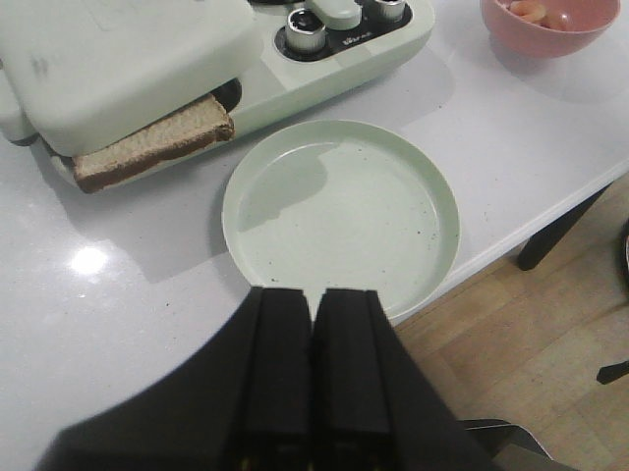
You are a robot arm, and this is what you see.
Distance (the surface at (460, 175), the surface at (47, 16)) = 34.2 centimeters
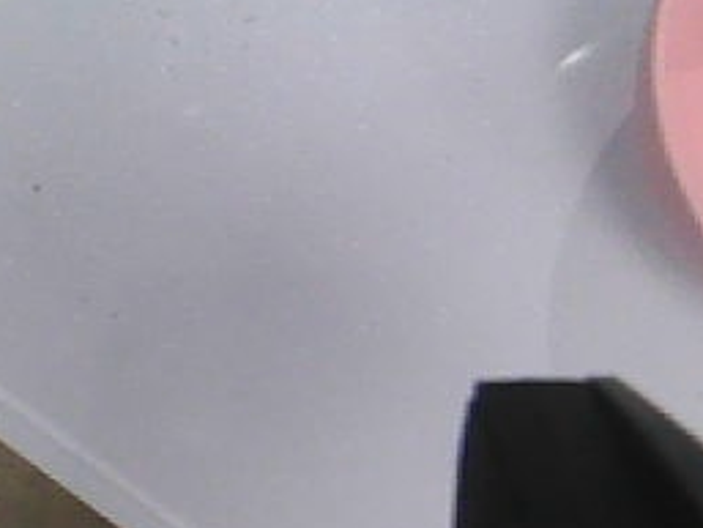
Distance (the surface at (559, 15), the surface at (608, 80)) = 2.2 centimeters
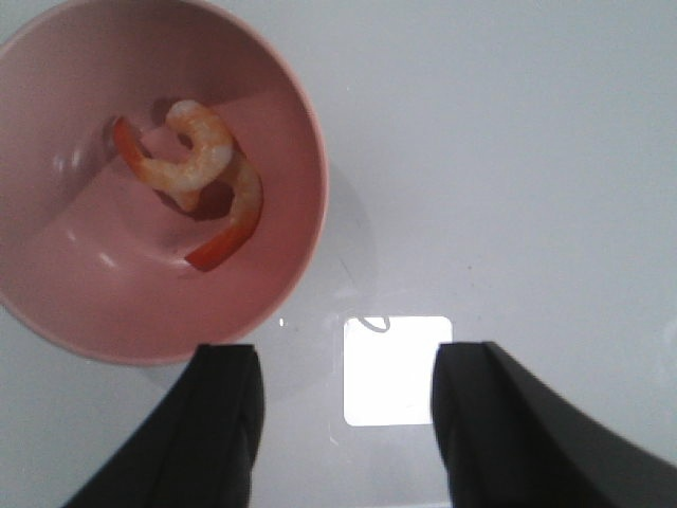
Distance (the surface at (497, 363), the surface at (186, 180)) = 17.0 centimeters
